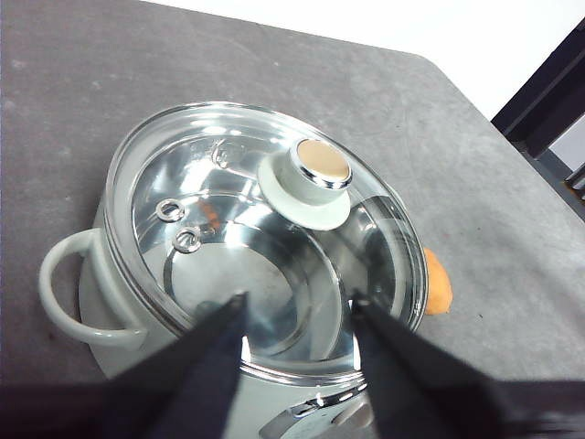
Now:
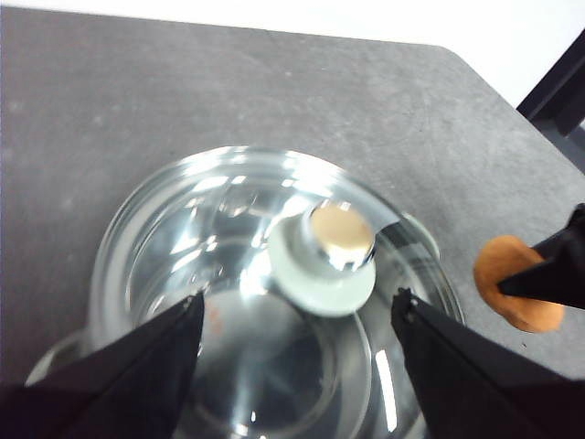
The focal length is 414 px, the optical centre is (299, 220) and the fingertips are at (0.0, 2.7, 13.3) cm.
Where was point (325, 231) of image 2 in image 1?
[310, 159]
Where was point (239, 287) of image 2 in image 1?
[225, 239]
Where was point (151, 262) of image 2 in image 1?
[152, 195]
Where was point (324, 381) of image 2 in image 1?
[299, 314]
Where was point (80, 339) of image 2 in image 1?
[93, 241]
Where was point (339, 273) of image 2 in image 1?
[319, 196]
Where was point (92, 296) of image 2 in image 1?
[103, 204]
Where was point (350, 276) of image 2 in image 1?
[328, 202]
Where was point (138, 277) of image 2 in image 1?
[141, 204]
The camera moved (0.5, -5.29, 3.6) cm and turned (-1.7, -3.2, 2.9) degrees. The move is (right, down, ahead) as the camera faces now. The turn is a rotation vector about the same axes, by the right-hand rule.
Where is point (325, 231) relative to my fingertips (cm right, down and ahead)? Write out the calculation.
Match in image 1: (310, 159)
Lens distortion: small
Without the rotation = (310, 159) rotated by (1.7, 3.2, -2.9) degrees = (330, 145)
Disparity in y = 145 - 231 = -86 px
Pixels from centre = 145 - 220 = -75 px
Depth = (focal length · move down - pixels from centre · move ahead) / disparity = (414 · (-5.29) - (-75) · 3.6) / (-86) = (-2190.06 - (-270)) / (-86) = -1920.06 / (-86) = 22.3 cm
Right of the camera = (x - centre x) · depth / focal length = (325 - 299) · 22.3 / 414 = 1.4 cm
Down from the camera = (y - centre y) · depth / focal length = (231 - 220) · 22.3 / 414 = 0.6 cm
Offset = (right, down, depth) - fingertips = (1.4, 0.6, 22.3) - (0.0, 2.7, 13.3) = (1.4, -2.1, 9.0) cm
Is that point where the fingertips would close? no
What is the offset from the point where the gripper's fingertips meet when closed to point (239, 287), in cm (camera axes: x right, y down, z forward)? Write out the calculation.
Match in image 1: (225, 239)
Lens distortion: small
Without the rotation = (225, 239) rotated by (1.7, 3.2, -2.9) degrees = (249, 230)
Disparity in y = 230 - 287 = -57 px
Pixels from centre = 230 - 220 = 10 px
Depth = (focal length · move down - pixels from centre · move ahead) / disparity = (414 · (-5.29) - 10 · 3.6) / (-57) = (-2190.06 - 36) / (-57) = -2226.06 / (-57) = 39.1 cm
Right of the camera = (x - centre x) · depth / focal length = (239 - 299) · 39.1 / 414 = -5.7 cm
Down from the camera = (y - centre y) · depth / focal length = (287 - 220) · 39.1 / 414 = 6.3 cm
Offset = (right, down, depth) - fingertips = (-5.7, 6.3, 39.1) - (0.0, 2.7, 13.3) = (-5.7, 3.6, 25.8) cm
Is that point where the fingertips would close? no
